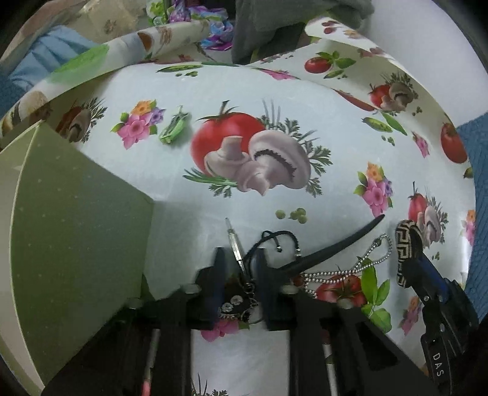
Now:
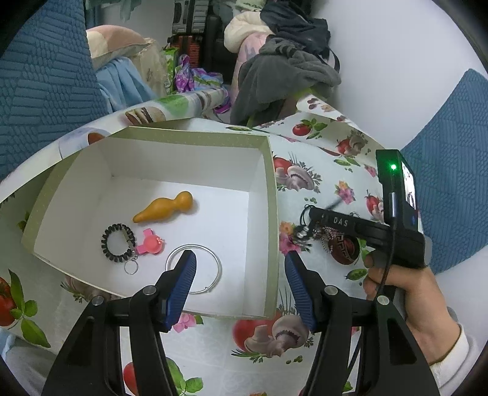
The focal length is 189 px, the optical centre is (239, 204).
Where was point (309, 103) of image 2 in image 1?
[324, 25]
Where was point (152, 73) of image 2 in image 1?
[115, 23]
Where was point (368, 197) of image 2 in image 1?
[413, 197]
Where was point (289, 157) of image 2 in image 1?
[262, 110]
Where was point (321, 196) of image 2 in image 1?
[321, 204]
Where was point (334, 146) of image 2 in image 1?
[366, 94]
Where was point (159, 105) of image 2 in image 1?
[43, 84]
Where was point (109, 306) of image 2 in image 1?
on the gripper
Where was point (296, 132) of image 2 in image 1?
[309, 68]
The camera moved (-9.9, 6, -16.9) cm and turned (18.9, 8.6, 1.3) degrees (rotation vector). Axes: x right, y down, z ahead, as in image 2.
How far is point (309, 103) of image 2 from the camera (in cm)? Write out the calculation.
Match in image 1: (324, 25)
Lens distortion: too large to triangulate
Estimated depth ≈ 48.2 cm
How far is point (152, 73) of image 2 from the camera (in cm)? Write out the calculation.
Match in image 1: (115, 23)
Lens distortion: too large to triangulate
Estimated depth ≈ 50.8 cm
